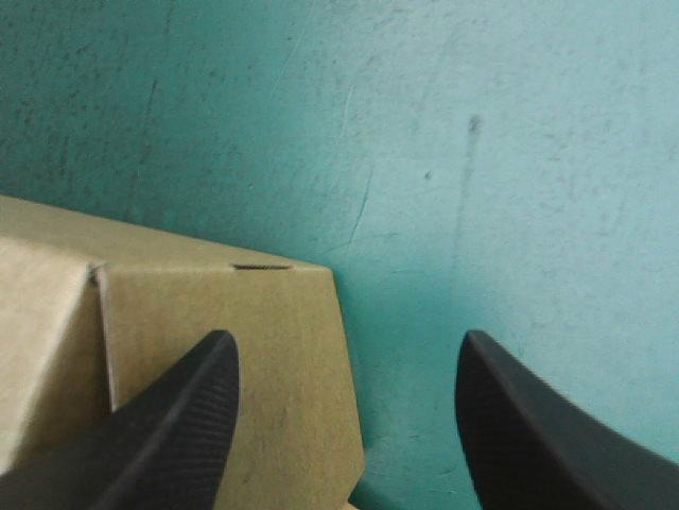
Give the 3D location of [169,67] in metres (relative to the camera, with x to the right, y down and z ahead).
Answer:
(-0.104, -0.100, 0.324)

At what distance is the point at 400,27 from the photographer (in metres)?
0.301

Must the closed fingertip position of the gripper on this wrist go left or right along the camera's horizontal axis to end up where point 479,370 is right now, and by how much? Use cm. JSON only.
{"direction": "right", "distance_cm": 2.6}

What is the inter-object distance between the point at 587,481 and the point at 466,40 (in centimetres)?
26.9

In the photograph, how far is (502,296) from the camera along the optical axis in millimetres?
279

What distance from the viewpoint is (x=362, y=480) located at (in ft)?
0.925

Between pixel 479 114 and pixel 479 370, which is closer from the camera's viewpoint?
pixel 479 370

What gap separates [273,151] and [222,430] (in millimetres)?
218

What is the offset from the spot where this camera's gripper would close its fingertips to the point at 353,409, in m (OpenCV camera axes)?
(0.007, 0.062, 0.154)

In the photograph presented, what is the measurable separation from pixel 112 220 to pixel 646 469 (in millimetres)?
306

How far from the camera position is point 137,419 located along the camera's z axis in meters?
0.082

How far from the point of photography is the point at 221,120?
316mm

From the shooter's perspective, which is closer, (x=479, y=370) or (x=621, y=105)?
(x=479, y=370)

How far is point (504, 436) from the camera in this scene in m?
0.092

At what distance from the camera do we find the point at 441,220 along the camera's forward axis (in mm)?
288

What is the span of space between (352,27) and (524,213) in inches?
5.67

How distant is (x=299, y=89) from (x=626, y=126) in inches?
7.01

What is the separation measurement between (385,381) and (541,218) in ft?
0.397

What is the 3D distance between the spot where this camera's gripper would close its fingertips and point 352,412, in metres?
0.163

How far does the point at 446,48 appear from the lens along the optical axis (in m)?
0.295

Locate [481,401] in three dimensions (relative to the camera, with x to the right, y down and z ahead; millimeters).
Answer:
(28, 33, 103)

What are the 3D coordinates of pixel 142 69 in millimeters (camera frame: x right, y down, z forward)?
(-121, -100, 327)

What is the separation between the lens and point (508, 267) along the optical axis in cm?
28.0

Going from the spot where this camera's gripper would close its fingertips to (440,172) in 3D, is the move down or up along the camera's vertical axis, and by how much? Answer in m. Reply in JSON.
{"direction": "up", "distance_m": 0.064}

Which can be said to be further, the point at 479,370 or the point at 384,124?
the point at 384,124
